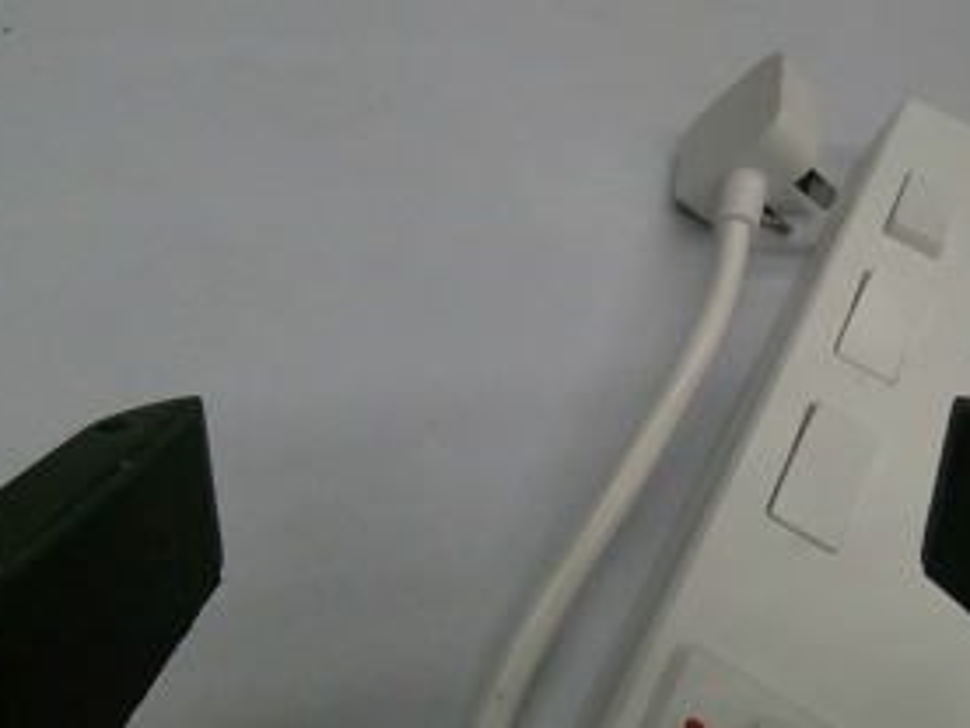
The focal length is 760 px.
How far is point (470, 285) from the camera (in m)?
0.185
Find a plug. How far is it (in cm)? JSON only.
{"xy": [754, 131], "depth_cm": 18.6}
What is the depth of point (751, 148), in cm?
18.4
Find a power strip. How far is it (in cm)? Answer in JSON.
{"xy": [817, 708], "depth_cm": 12.0}
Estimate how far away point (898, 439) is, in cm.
15.1
